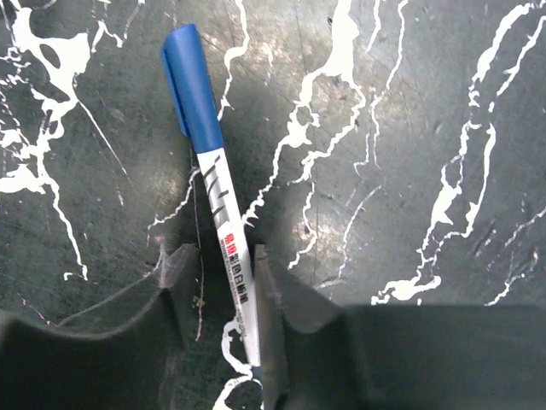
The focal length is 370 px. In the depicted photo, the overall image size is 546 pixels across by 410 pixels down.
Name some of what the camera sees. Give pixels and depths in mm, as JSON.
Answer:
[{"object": "marker", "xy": [209, 163], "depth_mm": 132}]

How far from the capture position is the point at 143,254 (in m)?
0.150

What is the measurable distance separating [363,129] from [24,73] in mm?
127

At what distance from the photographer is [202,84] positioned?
0.406ft

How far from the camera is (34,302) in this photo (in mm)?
152

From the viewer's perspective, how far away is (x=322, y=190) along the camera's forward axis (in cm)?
14.7

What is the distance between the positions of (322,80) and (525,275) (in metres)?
0.119

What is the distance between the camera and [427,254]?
15.8 cm

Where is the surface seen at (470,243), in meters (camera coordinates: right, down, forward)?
(0.080, 0.016, 0.157)

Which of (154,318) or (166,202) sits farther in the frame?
(166,202)

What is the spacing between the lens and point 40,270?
0.149 metres

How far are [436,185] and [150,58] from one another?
0.118 meters

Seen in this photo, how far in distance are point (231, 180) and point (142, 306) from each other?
0.236ft

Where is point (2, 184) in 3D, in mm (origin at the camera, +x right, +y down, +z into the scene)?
(-108, -8, 138)

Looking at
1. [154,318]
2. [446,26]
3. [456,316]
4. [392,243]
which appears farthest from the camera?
[392,243]

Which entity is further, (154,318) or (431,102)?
(431,102)

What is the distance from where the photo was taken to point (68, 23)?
124mm

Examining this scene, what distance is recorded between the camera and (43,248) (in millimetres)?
146
